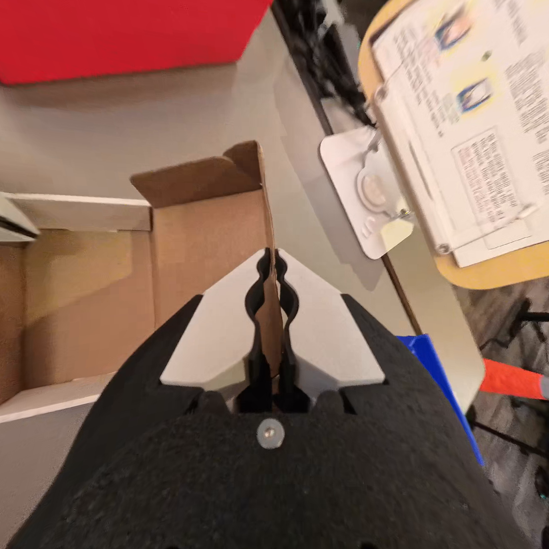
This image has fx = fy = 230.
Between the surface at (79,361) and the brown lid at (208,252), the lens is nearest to the brown lid at (208,252).
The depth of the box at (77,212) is 0.193 m.
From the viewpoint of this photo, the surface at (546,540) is 1.202 m away.
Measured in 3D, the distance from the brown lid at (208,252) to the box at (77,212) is 0.118 m.
